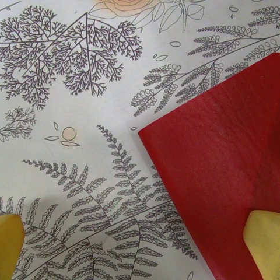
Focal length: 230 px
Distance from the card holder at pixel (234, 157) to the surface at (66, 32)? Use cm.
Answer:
10.8 cm
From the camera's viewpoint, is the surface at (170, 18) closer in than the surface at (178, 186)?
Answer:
No
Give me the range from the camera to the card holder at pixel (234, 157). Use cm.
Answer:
9.8 cm
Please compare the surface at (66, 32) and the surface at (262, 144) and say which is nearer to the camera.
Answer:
The surface at (262, 144)
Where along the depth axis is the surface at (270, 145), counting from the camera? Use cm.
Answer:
9.7 cm
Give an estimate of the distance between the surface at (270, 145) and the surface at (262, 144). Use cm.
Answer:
0.3 cm
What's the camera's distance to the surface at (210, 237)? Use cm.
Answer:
9.7 cm
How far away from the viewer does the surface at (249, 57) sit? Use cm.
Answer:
11.5 cm
